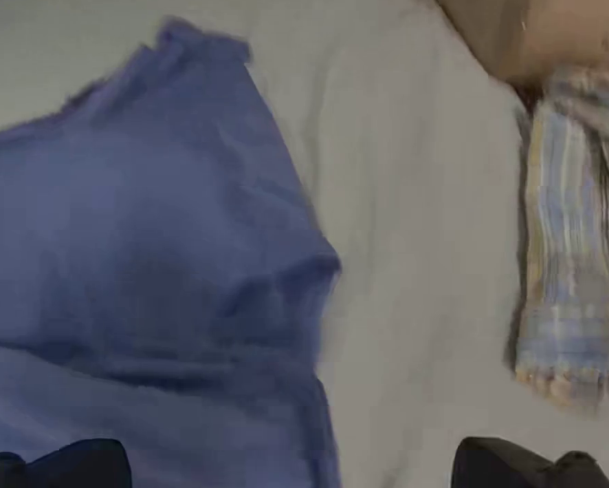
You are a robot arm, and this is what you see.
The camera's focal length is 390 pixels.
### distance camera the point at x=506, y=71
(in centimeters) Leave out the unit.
43.1

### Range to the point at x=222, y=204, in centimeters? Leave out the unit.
27.1

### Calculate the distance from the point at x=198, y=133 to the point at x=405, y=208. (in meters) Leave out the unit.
0.177

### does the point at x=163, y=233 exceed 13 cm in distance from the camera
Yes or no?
Yes

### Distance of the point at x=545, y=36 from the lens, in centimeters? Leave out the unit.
37.9

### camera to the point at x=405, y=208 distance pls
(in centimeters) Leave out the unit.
30.1

